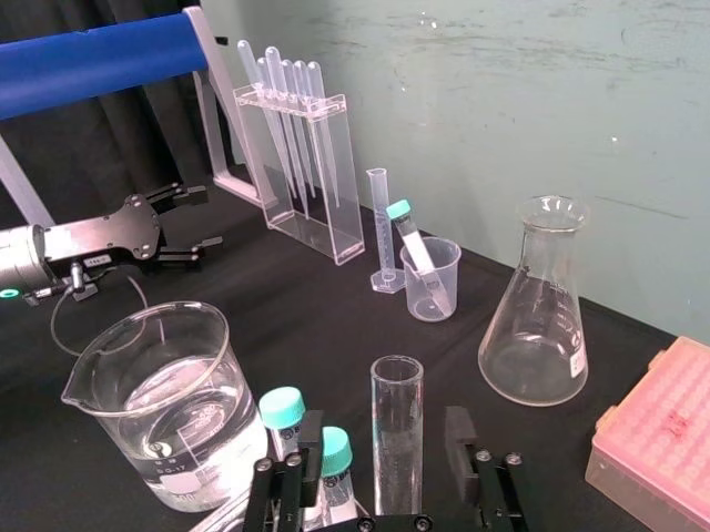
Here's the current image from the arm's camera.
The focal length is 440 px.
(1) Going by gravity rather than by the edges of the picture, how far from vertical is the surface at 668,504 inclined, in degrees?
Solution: 2
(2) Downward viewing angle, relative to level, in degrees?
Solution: 35
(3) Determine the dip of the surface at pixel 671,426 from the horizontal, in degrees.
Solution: 3
